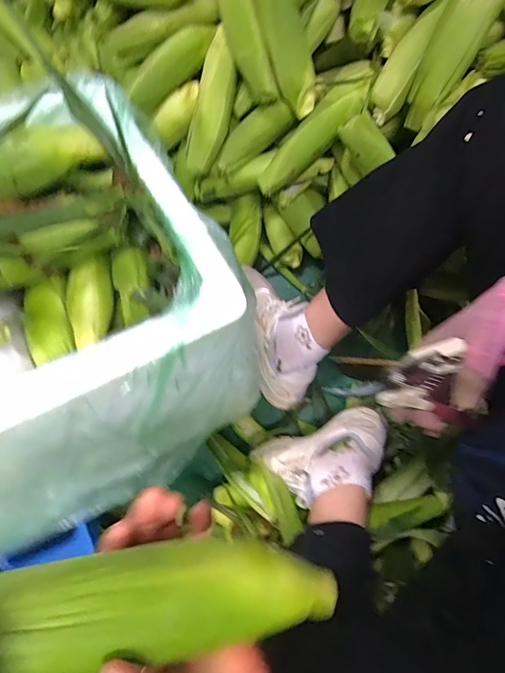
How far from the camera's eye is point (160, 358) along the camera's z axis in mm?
345

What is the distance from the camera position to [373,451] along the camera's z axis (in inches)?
22.85

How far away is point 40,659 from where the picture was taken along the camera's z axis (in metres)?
0.173

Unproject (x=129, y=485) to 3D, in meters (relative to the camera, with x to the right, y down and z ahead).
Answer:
(-0.169, 0.206, 0.541)

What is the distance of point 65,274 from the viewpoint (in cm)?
51.1

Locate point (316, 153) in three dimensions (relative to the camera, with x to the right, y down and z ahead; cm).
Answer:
(9.8, -28.1, 58.6)

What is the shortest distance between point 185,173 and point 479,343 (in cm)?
52.9

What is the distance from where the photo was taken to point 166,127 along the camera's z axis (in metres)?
0.645

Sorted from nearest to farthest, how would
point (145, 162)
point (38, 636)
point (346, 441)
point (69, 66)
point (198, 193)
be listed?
point (38, 636) → point (145, 162) → point (346, 441) → point (198, 193) → point (69, 66)

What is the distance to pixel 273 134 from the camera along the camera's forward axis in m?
0.624

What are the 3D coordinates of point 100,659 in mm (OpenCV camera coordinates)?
(-70, 149, 183)

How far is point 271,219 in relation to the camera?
70.4 cm

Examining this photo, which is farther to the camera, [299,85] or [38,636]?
[299,85]

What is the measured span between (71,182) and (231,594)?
544 mm

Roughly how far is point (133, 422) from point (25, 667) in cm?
26.5

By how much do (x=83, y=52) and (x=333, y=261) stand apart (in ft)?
2.202

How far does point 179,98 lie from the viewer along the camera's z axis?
2.040ft

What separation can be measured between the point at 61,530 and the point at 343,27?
87.0 cm

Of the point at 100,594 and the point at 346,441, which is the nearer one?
the point at 100,594

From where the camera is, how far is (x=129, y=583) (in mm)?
199

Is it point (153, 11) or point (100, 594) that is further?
point (153, 11)

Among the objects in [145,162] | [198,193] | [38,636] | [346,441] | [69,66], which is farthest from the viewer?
[69,66]

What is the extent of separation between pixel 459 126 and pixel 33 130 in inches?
20.85
